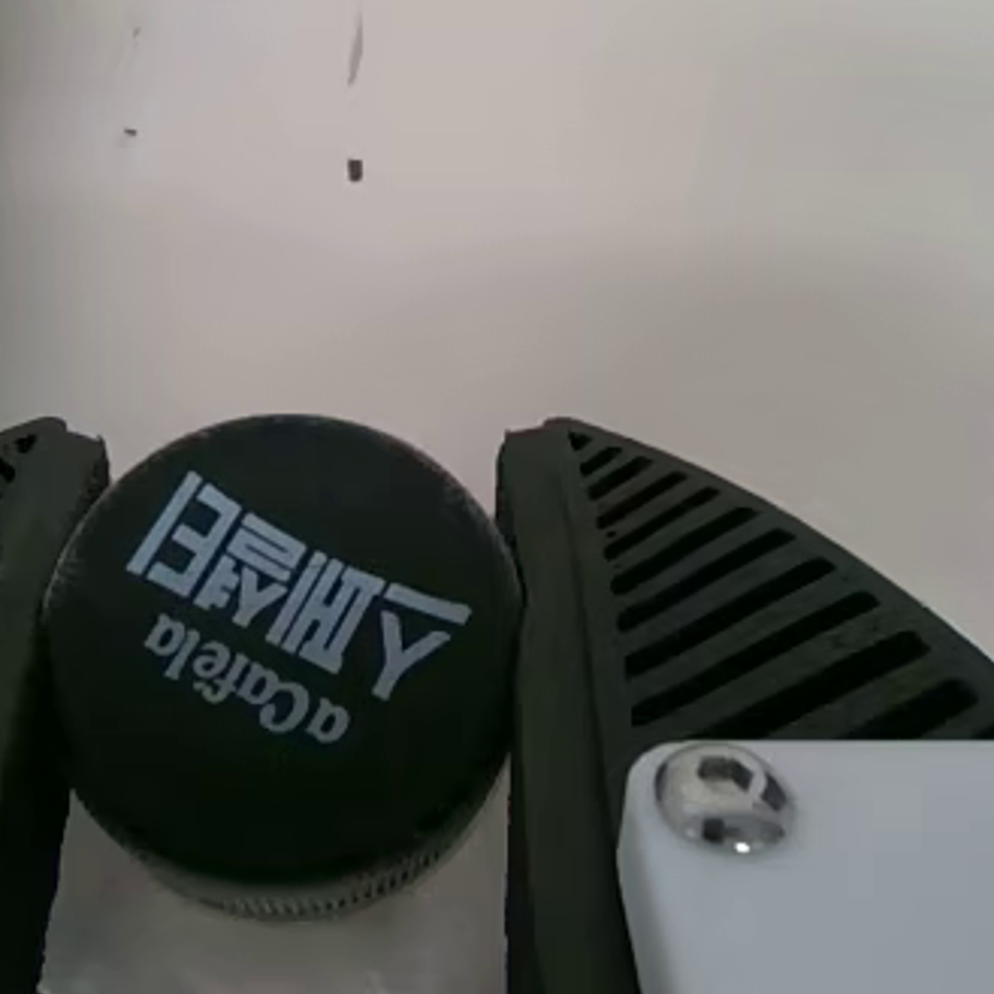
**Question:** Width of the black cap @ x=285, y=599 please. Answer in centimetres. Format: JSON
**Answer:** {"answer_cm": 3.6}

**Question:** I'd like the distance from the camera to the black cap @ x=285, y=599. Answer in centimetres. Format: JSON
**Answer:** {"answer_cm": 9.3}

